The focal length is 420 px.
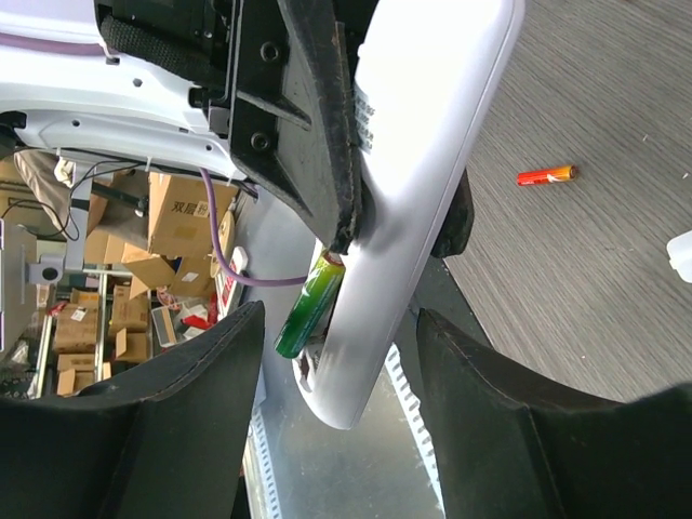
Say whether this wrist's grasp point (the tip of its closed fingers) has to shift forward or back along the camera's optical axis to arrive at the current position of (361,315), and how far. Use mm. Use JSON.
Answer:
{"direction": "back", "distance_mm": 30}

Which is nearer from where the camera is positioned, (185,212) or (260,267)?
(260,267)

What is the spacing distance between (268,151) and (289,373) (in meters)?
0.53

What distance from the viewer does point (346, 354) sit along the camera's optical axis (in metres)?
0.13

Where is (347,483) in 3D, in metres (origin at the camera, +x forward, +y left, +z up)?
(0.488, 0.000, -0.260)

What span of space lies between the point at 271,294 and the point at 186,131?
379 millimetres

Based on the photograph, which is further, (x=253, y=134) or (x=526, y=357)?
(x=526, y=357)

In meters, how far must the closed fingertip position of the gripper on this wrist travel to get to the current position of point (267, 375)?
0.60

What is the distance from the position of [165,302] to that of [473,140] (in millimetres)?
4262

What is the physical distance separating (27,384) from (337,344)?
4581 millimetres

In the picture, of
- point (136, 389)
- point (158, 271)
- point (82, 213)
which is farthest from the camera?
point (158, 271)

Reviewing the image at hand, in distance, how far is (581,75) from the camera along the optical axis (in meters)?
0.30

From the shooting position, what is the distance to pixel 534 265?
12.40 inches

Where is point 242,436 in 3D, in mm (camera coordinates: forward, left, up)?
(115, 29, -48)

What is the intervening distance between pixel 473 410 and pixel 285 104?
10.4cm

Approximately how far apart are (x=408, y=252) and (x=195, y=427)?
0.06 metres

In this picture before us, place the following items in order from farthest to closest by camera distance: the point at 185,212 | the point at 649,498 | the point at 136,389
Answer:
the point at 185,212, the point at 136,389, the point at 649,498

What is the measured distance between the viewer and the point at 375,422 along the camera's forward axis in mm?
454

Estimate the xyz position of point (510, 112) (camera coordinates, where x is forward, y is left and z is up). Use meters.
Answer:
(0.344, -0.134, 0.120)

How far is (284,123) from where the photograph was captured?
0.471 ft

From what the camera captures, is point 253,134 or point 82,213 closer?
point 253,134

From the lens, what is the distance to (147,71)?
0.27 m

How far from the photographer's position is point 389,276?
11.1 centimetres

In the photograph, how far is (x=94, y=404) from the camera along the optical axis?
5.1 cm

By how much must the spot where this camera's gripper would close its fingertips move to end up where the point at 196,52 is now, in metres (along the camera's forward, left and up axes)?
(0.062, 0.073, 0.122)

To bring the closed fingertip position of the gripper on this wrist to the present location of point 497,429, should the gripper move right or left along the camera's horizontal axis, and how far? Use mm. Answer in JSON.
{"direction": "right", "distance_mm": 27}

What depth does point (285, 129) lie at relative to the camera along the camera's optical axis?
0.14 metres
